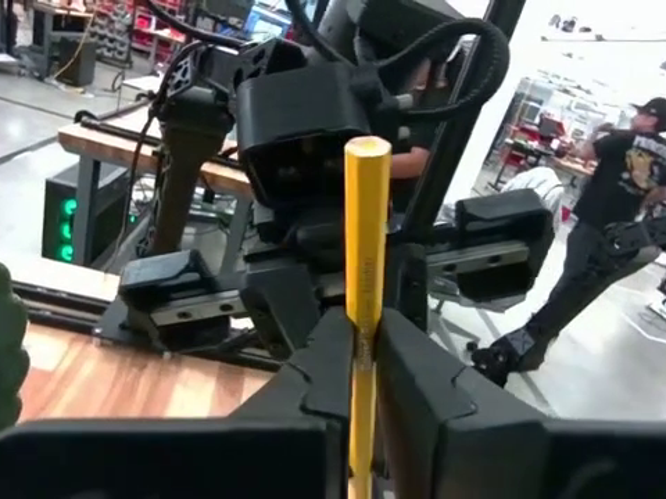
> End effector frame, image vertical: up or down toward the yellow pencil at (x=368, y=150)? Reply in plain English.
The answer is up.
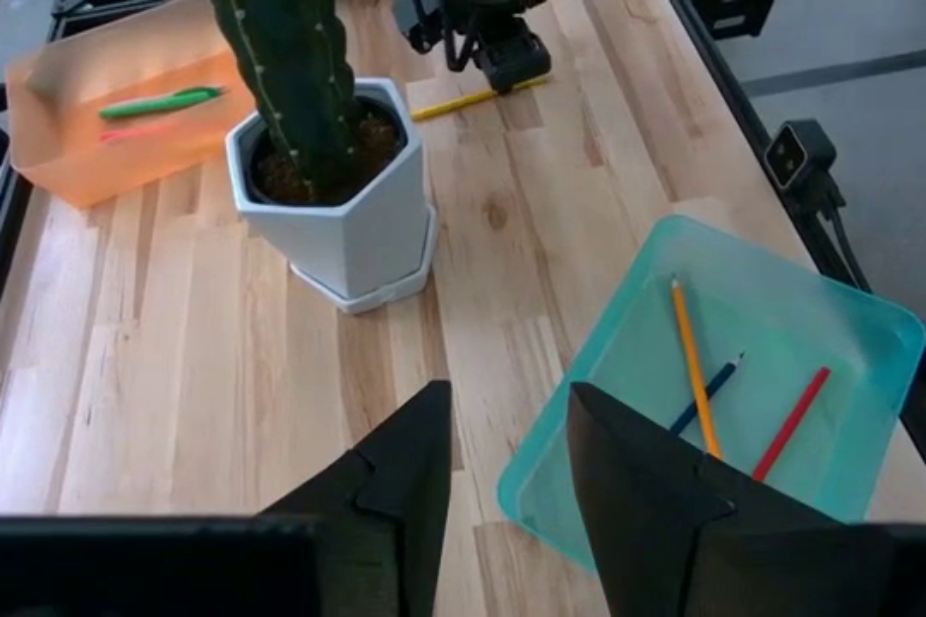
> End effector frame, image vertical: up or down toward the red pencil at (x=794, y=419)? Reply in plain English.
The answer is down.
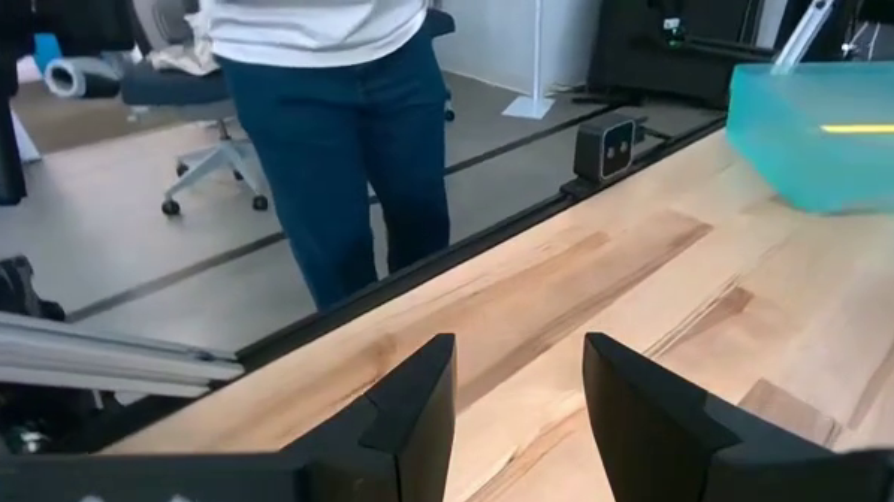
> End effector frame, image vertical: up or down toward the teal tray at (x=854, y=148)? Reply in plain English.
The answer is up.
